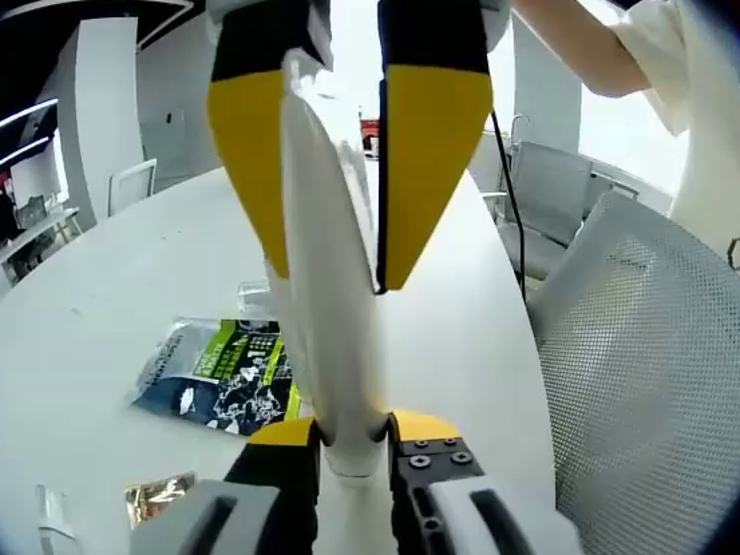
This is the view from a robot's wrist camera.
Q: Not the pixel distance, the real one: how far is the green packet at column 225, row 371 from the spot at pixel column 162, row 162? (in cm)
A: Approx. 356.9 cm
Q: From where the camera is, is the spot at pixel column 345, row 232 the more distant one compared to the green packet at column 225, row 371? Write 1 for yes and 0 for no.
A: 0
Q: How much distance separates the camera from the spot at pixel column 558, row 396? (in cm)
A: Approx. 18.1 cm
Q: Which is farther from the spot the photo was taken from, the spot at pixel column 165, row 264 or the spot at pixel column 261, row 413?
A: The spot at pixel column 165, row 264
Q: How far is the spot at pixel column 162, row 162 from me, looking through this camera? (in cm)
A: Approx. 248.3 cm
